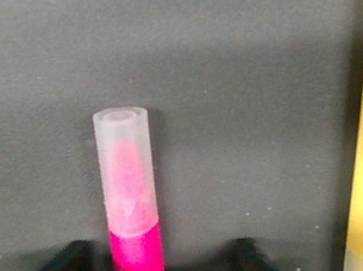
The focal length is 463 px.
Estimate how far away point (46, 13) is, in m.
0.129
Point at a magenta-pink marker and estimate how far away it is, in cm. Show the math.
Location: (132, 253)
Opposite edges: (111, 249), (162, 243)
Size in pixels = √((162 − 111)² + (249 − 243)²) = 51 px
Actual size ≈ 1.5 cm
Distance = focal length × actual size ÷ size in pixels = 463 × 1.5 ÷ 51 = 13.6 cm
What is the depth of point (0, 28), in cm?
13.0
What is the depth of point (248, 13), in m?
0.130
